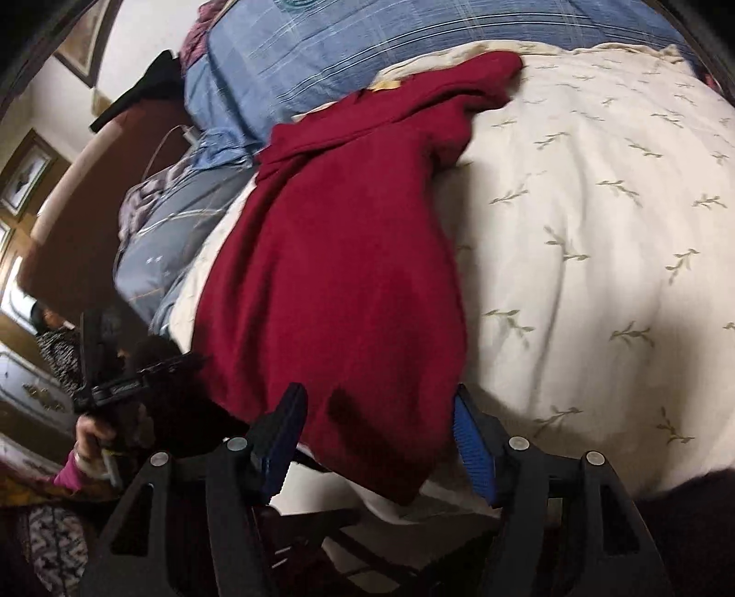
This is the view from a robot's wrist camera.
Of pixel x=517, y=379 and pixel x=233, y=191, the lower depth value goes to pixel x=517, y=379.
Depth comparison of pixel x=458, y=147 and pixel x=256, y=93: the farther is pixel x=256, y=93.
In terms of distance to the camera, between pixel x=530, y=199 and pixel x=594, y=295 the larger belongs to pixel x=530, y=199.
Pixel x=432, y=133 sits 0.18 meters from the camera.
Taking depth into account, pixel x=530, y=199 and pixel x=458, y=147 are 0.08 meters apart.
